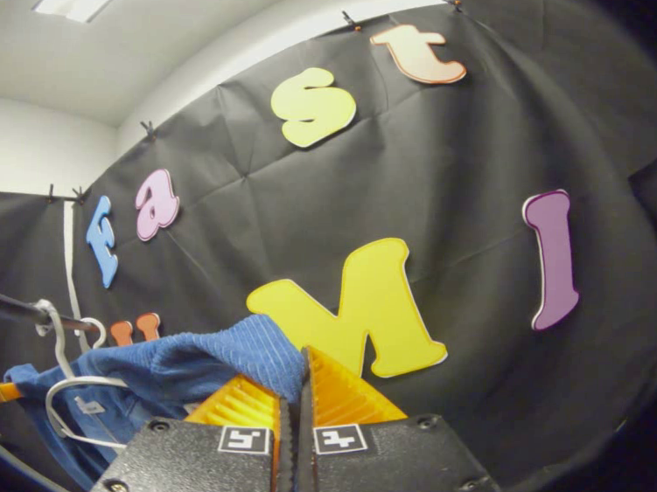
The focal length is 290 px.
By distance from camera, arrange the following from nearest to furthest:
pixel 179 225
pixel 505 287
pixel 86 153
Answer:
pixel 505 287 < pixel 179 225 < pixel 86 153

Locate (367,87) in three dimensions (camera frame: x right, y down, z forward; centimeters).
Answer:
(10.8, -42.7, 57.2)

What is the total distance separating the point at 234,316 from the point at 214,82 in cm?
139.2

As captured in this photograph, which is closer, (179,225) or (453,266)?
(453,266)

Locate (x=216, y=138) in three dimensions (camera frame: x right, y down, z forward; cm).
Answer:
(-31.0, -34.8, 69.6)

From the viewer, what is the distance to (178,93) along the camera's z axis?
1305 millimetres

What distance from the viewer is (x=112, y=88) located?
1.231 m

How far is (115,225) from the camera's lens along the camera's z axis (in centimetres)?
76.5

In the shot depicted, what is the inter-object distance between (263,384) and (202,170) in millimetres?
731

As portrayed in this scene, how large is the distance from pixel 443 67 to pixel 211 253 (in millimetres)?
769

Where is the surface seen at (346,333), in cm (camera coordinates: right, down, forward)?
(3.8, 18.5, 50.3)

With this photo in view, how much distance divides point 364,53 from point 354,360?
0.836 meters

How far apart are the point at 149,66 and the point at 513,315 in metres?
2.344

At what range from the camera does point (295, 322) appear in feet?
1.755

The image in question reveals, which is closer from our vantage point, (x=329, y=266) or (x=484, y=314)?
(x=484, y=314)

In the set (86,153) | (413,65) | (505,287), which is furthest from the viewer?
(86,153)

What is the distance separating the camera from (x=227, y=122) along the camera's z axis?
691 mm

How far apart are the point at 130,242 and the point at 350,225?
687 mm

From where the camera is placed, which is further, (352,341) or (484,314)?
(352,341)

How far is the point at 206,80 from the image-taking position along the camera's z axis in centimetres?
122.6

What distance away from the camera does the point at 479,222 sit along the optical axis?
457mm

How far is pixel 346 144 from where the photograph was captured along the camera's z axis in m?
0.570

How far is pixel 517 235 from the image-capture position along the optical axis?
0.427m
